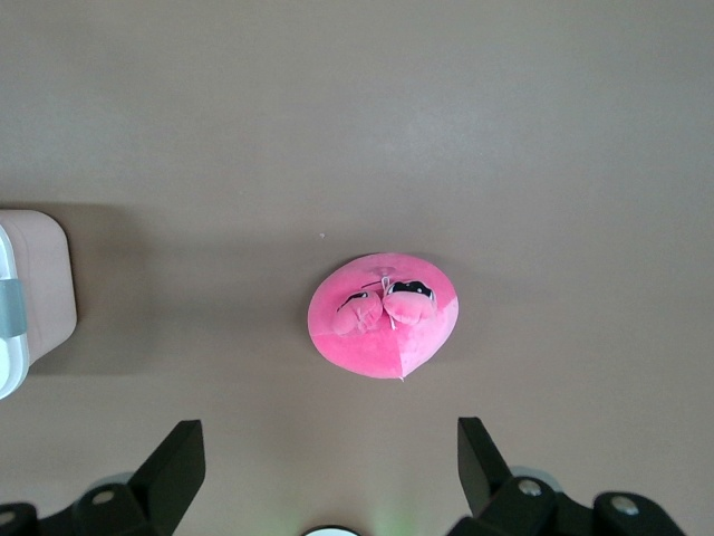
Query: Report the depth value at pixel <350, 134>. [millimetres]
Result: 570
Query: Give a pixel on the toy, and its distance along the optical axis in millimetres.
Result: <385, 312>, 449 mm
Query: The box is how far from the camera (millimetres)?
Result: 513
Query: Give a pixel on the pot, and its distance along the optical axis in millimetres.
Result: not in view
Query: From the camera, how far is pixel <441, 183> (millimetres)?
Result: 580
